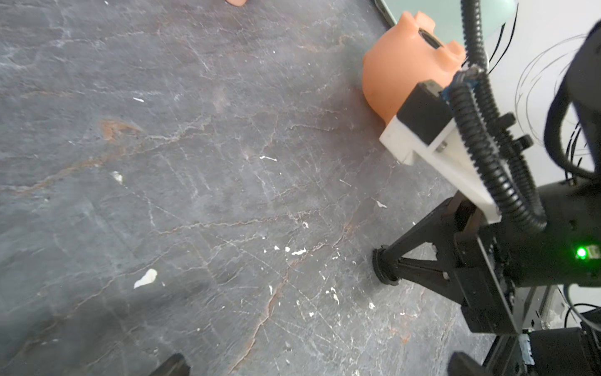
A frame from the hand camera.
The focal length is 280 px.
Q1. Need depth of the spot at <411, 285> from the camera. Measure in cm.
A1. 26.7 centimetres, roughly.

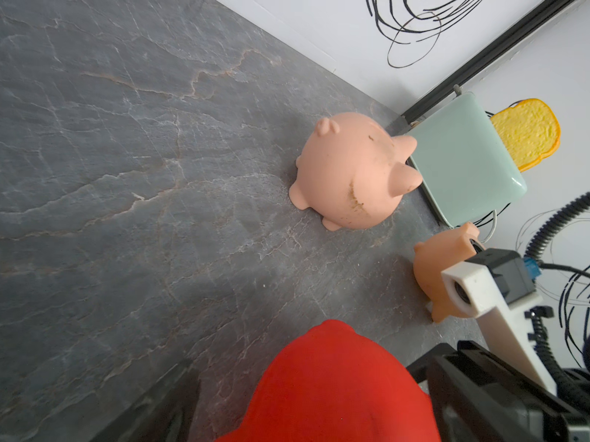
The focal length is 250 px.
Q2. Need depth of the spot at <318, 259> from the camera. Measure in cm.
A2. 25.7 centimetres, roughly.

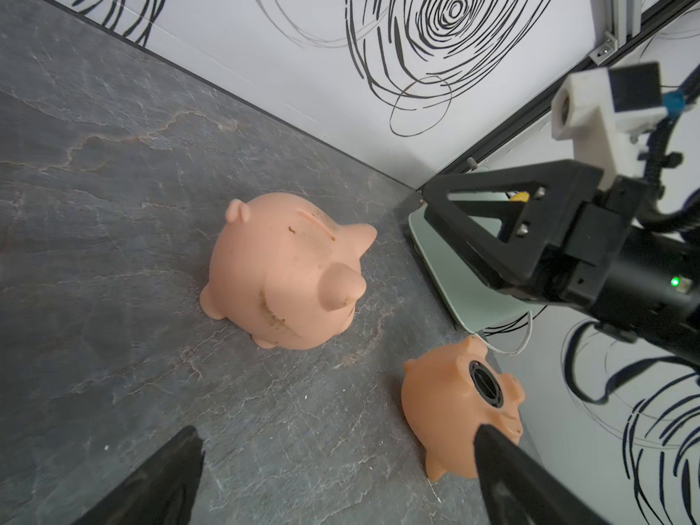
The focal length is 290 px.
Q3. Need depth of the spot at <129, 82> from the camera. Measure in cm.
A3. 26.5 centimetres, roughly.

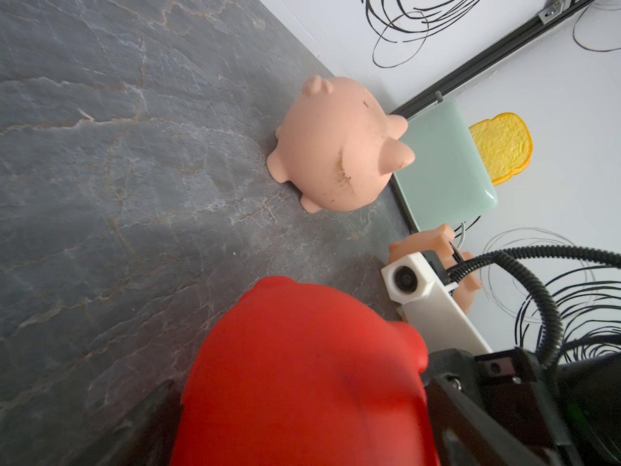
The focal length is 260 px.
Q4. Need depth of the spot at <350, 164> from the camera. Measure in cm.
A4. 21.6 centimetres, roughly.

